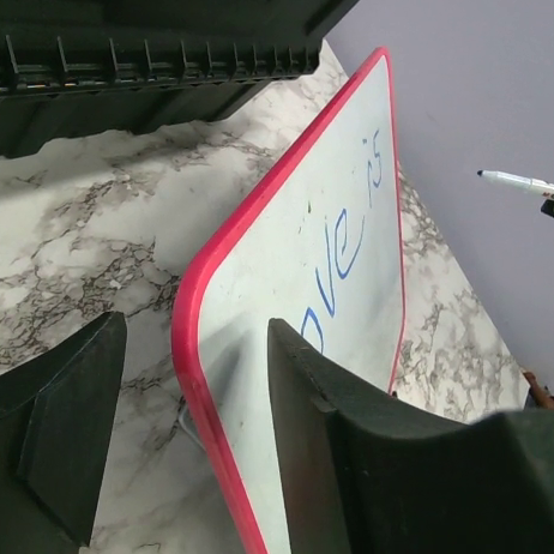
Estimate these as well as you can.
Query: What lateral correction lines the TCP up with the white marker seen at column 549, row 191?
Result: right by 22.0 centimetres
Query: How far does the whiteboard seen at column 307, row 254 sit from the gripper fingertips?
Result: approximately 8.4 centimetres
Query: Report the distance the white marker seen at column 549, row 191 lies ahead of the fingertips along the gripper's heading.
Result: approximately 14.5 centimetres
